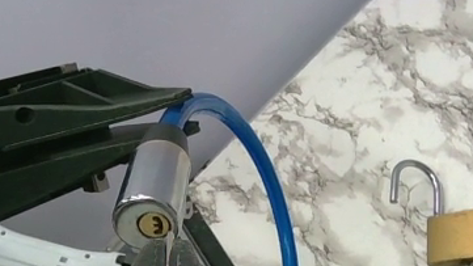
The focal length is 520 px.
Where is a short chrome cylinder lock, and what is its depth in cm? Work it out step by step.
Position in the image: (150, 211)
Edges: (125, 177), (185, 196)
Span in the image = √((185 - 125)² + (196 - 177)²) = 63 px
Actual span ≈ 2.3 cm
Depth = focal length · actual span / span in the image = 520 · 2.3 / 63 = 19.0 cm
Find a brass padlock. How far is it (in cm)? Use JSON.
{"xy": [467, 237], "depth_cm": 46.5}
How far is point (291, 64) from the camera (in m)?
0.83
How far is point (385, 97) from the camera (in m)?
0.65
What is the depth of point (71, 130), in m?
0.25
